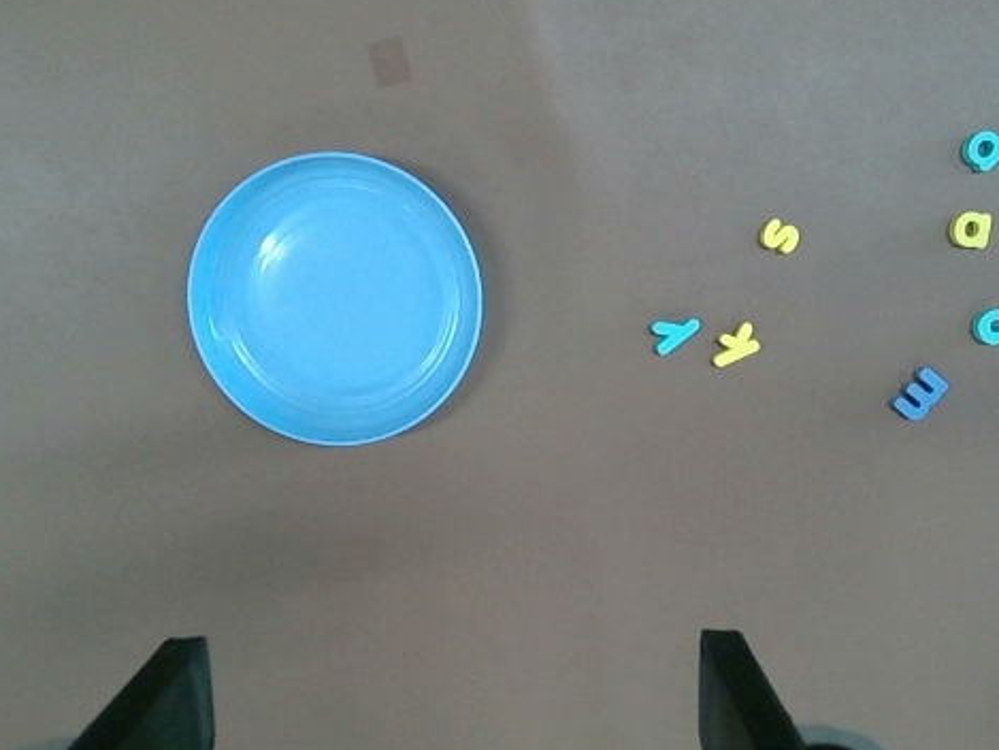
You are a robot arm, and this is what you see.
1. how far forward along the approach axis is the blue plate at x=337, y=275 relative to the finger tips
Approximately 0.412 metres
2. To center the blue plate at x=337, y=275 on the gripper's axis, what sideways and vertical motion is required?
0.110 metres to the left and 0.069 metres up
